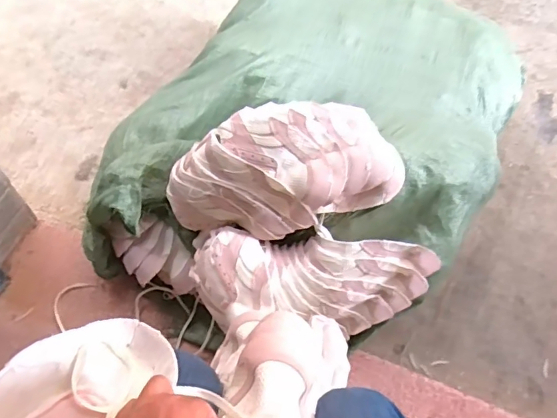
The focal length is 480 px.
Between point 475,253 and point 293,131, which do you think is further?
point 475,253

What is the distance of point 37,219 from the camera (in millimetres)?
1037

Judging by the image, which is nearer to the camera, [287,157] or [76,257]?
[287,157]

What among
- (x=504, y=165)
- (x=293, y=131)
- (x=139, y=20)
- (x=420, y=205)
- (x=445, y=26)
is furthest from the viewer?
(x=139, y=20)

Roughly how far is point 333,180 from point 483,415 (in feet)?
1.750

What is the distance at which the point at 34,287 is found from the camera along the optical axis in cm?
96.6

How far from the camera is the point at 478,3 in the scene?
1.735 metres

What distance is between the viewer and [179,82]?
0.971 meters

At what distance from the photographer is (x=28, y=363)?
0.397 meters

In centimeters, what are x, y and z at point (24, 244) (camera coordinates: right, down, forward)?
(-53.7, 7.5, 100.7)

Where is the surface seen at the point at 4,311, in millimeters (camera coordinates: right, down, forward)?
(-534, 201, 931)

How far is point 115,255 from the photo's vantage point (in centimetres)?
89.8

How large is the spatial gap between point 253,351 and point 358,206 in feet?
1.335

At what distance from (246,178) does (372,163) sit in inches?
8.09

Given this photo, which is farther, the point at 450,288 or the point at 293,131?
the point at 450,288

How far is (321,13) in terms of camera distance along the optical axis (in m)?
1.030

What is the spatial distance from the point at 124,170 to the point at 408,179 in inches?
19.04

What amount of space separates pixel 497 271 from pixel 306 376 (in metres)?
0.765

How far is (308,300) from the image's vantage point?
760mm

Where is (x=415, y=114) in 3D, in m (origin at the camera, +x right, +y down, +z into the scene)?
(0.255, -0.175, 0.885)

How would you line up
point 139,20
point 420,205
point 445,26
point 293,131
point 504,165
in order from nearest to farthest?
point 293,131, point 420,205, point 445,26, point 504,165, point 139,20

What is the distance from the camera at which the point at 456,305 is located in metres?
1.011

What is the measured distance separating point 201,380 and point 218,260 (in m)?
0.304
